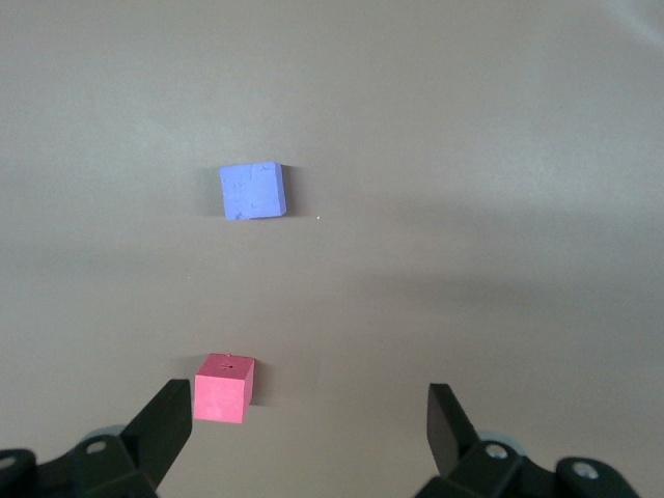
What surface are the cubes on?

They are on a plain, smooth grey surface.

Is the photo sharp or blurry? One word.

Sharp

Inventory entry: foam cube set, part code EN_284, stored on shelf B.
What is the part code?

The part code is EN_284.

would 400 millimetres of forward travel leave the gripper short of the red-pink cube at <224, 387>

no

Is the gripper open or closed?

The gripper is open.

